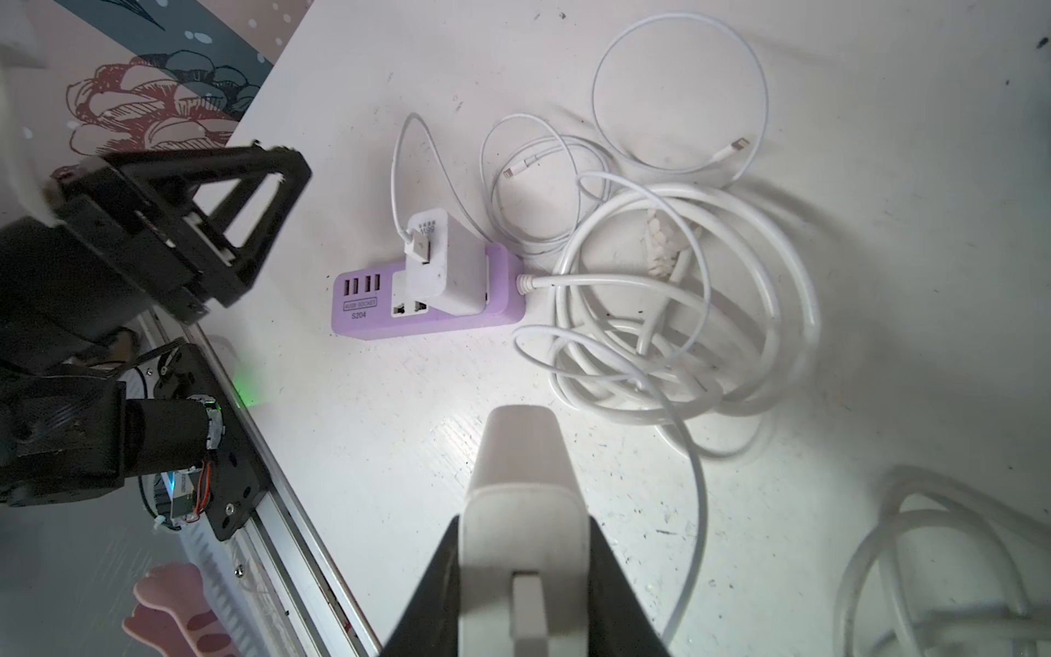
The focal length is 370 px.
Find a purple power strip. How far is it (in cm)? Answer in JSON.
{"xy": [363, 316], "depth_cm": 29.0}
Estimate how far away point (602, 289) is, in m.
0.258
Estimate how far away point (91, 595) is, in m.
0.397
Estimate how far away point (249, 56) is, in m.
0.477
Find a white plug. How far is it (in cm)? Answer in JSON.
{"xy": [446, 281], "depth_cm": 20.8}
